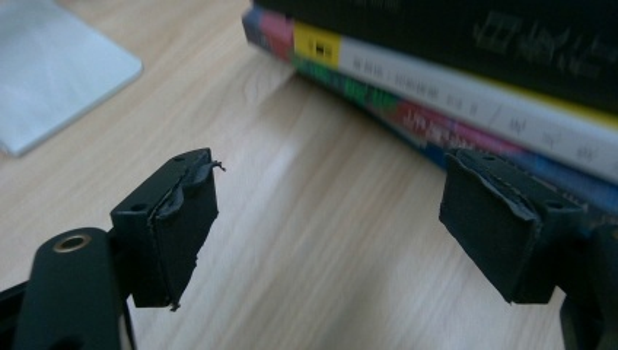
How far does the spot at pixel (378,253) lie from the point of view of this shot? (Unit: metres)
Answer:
That's 0.14 metres.
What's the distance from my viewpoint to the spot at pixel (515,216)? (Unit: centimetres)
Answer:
It's 7 centimetres away.
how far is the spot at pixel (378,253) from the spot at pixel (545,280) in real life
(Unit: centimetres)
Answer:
I get 7 centimetres.
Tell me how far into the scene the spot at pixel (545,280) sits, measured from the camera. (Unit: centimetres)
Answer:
I'd say 7 centimetres.
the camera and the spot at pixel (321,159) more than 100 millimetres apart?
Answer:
Yes
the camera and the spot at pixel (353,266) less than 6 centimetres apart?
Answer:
No
